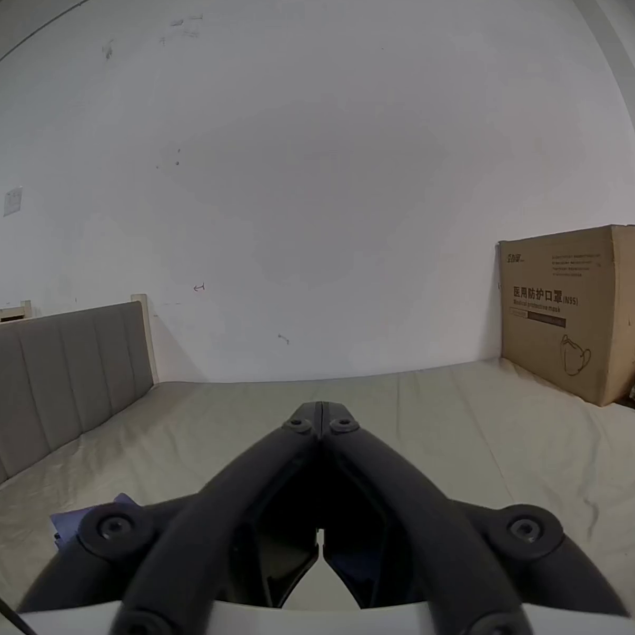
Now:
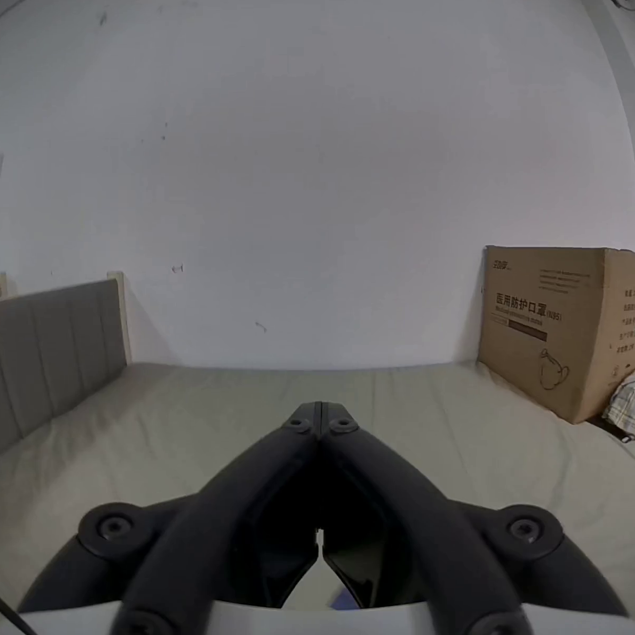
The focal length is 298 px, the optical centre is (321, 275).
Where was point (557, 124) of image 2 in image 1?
[555, 114]
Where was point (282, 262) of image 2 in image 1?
[300, 274]
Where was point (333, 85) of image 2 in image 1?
[333, 101]
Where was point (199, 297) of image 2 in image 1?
[222, 314]
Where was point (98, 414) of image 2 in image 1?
[126, 429]
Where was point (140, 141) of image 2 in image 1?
[155, 169]
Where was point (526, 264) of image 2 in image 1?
[538, 254]
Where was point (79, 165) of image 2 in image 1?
[97, 195]
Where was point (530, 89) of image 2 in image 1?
[524, 83]
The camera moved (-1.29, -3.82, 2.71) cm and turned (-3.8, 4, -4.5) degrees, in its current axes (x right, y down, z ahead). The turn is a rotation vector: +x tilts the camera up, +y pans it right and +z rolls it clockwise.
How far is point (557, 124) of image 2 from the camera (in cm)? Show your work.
Same point in image 1: (555, 114)
Lens distortion: too large to triangulate
Estimated depth ≈ 110.2 cm
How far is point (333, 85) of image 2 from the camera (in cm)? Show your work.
Same point in image 1: (333, 101)
Lens distortion: too large to triangulate
Estimated depth ≈ 106.0 cm
